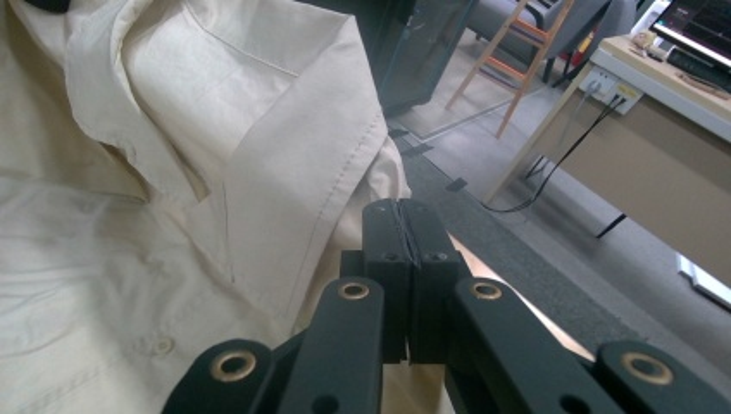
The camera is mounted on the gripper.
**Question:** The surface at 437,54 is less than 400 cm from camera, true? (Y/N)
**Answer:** Y

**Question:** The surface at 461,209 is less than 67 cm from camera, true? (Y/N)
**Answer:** N

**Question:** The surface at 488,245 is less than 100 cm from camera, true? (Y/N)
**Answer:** N

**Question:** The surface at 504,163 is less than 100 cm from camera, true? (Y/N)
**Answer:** N

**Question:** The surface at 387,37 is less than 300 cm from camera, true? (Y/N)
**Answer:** Y

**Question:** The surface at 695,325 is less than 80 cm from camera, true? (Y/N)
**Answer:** N

